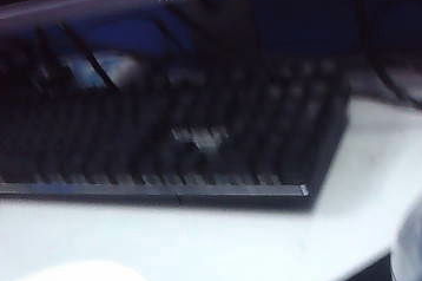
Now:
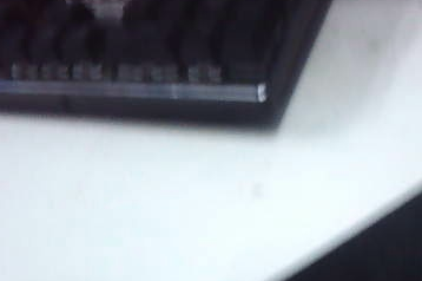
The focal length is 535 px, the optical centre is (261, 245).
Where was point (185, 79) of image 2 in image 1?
[258, 183]
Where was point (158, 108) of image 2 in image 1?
[239, 200]
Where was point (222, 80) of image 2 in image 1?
[280, 184]
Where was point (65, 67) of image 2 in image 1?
[179, 178]
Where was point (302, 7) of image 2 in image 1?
[326, 139]
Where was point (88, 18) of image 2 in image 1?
[195, 149]
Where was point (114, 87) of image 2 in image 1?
[212, 189]
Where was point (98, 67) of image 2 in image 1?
[202, 178]
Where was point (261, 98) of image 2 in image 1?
[305, 193]
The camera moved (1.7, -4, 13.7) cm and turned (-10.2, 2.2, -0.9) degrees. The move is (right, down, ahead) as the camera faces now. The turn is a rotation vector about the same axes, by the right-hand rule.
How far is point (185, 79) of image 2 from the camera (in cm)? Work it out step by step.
Same point in image 1: (258, 183)
Lens distortion: small
With the camera's turn undone = (258, 183) rotated by (10.2, -2.2, 0.9) degrees = (239, 83)
Disparity in x = 239 − 185 = 54 px
Pixels from centre = 239 − 261 = -22 px
Depth = (focal length × move right − pixels from centre × move ahead) / disparity = (535 × 1.7 − (-22) × 13.7) / 54 = (909.5 − (-301.4)) / 54 = 1210.9 / 54 = 22.4 cm
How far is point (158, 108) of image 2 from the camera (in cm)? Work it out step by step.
Same point in image 1: (239, 200)
Lens distortion: small
With the camera's turn undone = (239, 200) rotated by (10.2, -2.2, 0.9) degrees = (219, 101)
Disparity in x = 219 − 158 = 61 px
Pixels from centre = 219 − 261 = -42 px
Depth = (focal length × move right − pixels from centre × move ahead) / disparity = (535 × 1.7 − (-42) × 13.7) / 61 = (909.5 − (-575.4)) / 61 = 1484.9 / 61 = 24.3 cm
